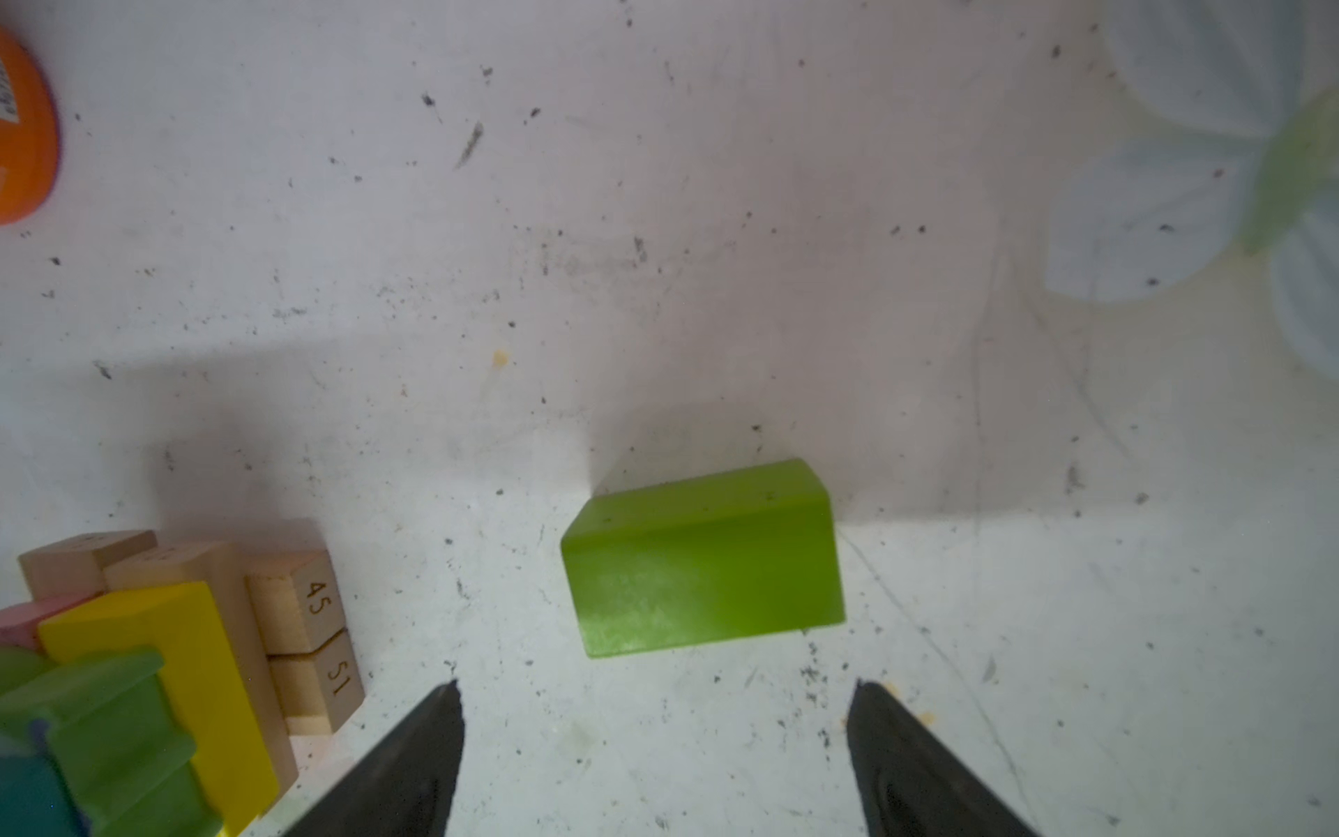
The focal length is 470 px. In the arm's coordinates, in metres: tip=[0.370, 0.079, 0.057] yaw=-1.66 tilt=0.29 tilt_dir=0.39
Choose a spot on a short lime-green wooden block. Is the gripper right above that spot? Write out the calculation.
Short lime-green wooden block: at (702, 559)
Going straight down, the gripper lands at: (660, 657)
Offset right in the image: about 0.009 m
Offset up in the image: about 0.023 m
Image right, in the arm's axes = (cos(yaw), sin(yaw)) = (cos(-1.66), sin(-1.66)) = (-0.089, -0.996)
Image up, in the arm's axes = (-sin(yaw), cos(yaw)) = (0.996, -0.089)
Move = offset right * image right + offset up * image up = 0.009 * (-0.089, -0.996) + 0.023 * (0.996, -0.089) = (0.022, -0.011) m
New position = tip + move = (0.370, 0.079) + (0.022, -0.011) = (0.392, 0.068) m
Distance to move = sqrt(0.022^2 + (-0.011)^2) = 0.025 m
Lined up (within 0.02 m)? 0.025 >= 0.02, so no
